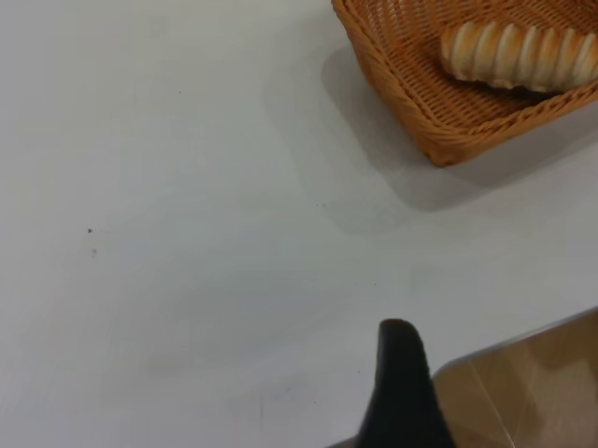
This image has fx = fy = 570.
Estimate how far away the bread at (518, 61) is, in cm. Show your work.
True size ≈ 4.8 cm
Edge pixels: (516, 86), (521, 28)
Size in pixels = sqrt((521 - 516)^2 + (86 - 28)^2) = 58 px
Depth = focal length * true size / size in pixels = 570 * 4.8 / 58 = 47.2 cm
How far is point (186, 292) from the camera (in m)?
0.457
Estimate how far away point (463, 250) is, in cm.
46.6
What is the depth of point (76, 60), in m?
0.580
